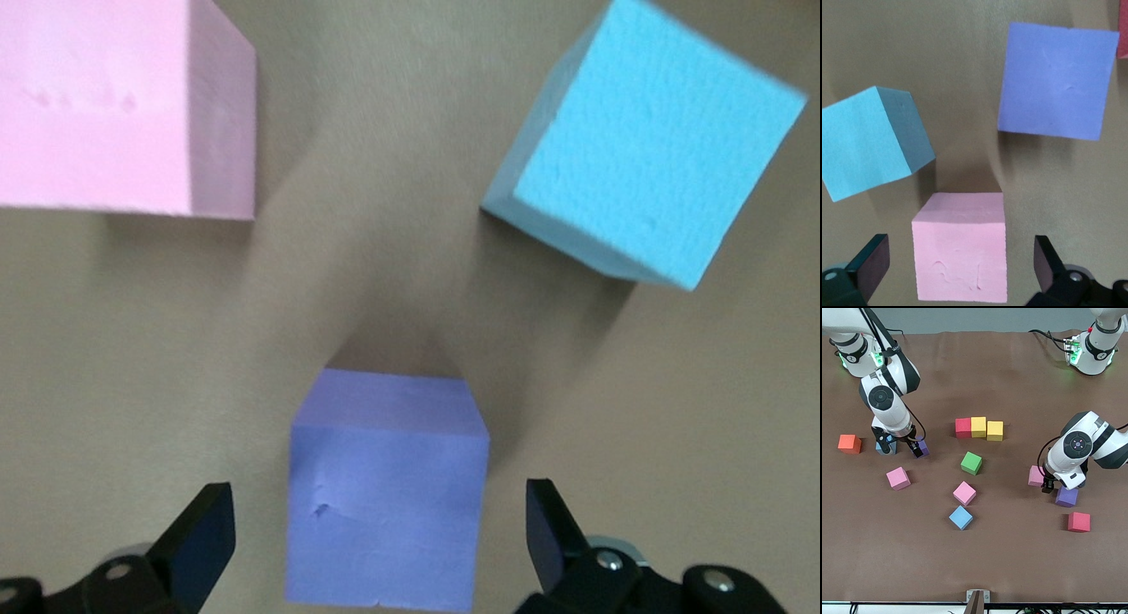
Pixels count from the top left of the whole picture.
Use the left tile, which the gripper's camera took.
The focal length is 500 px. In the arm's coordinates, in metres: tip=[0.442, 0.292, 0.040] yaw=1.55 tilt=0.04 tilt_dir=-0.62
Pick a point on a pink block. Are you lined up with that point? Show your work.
Pink block: pixel (109, 107)
Going straight down, the gripper lands at: (380, 489)
Error right in the image ≈ -0.069 m
Error up in the image ≈ 0.118 m
Image right, in the arm's axes = (cos(yaw), sin(yaw)) = (cos(1.55), sin(1.55)) = (0.021, 1.000)
Image up, in the arm's axes = (-sin(yaw), cos(yaw)) = (-1.000, 0.021)
Move = error right × image right + error up × image up = -0.069 × (0.021, 1.000) + 0.118 × (-1.000, 0.021) = (-0.119, -0.067) m
Goal = tip + move = (0.442, 0.292) + (-0.119, -0.067) = (0.323, 0.225) m
Length of the move = √((-0.119)² + (-0.067)²) = 0.137 m
Lined up (within 0.02 m)? 0.137 ≥ 0.02, so no
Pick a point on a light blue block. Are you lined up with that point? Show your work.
Light blue block: pixel (648, 153)
Going straight down, the gripper lands at: (380, 489)
Error right in the image ≈ 0.075 m
Error up in the image ≈ 0.104 m
Image right, in the arm's axes = (cos(yaw), sin(yaw)) = (cos(1.55), sin(1.55)) = (0.021, 1.000)
Image up, in the arm's axes = (-sin(yaw), cos(yaw)) = (-1.000, 0.021)
Move = error right × image right + error up × image up = 0.075 × (0.021, 1.000) + 0.104 × (-1.000, 0.021) = (-0.102, 0.077) m
Goal = tip + move = (0.442, 0.292) + (-0.102, 0.077) = (0.340, 0.369) m
Length of the move = √((-0.102)² + 0.077²) = 0.128 m
Lined up (within 0.02 m)? 0.128 ≥ 0.02, so no
